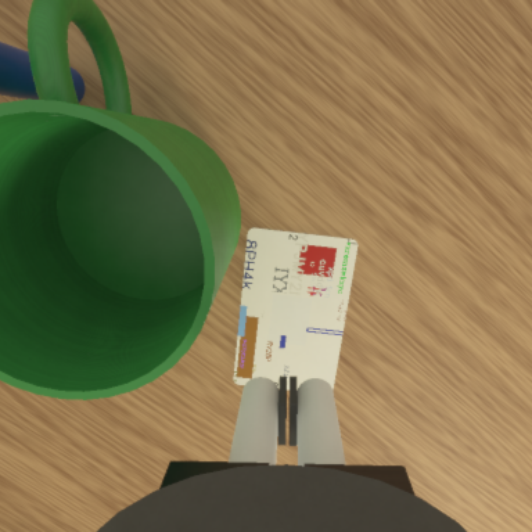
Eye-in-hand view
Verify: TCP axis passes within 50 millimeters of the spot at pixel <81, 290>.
No
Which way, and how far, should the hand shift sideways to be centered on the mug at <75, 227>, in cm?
Probably 10 centimeters to the left.
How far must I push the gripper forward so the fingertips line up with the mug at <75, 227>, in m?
Approximately 0.08 meters.
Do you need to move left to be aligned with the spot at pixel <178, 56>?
Yes
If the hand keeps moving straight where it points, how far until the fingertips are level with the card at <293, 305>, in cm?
Something like 8 centimeters.
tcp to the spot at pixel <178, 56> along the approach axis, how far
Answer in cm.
Still 8 centimeters.
